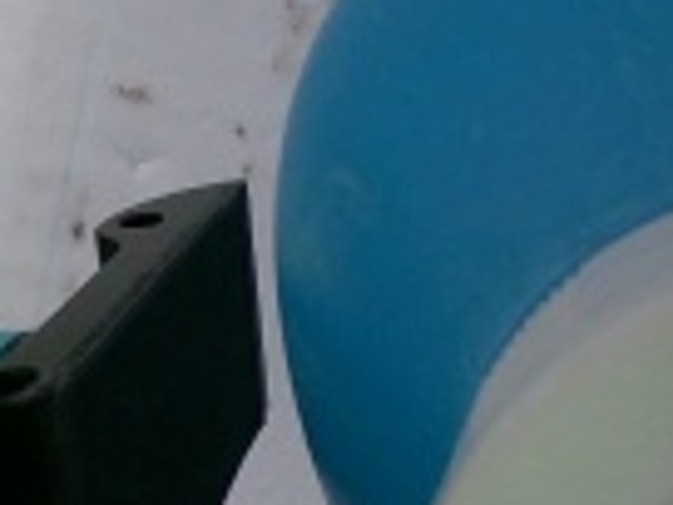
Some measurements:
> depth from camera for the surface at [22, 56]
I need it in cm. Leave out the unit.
23.5
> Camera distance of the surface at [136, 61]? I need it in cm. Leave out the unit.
23.0
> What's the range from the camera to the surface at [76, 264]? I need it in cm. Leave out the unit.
24.2
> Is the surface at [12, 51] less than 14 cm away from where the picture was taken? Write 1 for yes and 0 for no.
0
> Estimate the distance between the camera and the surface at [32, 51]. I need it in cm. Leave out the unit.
23.4
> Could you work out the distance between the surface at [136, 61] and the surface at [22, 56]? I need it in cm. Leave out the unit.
2.4
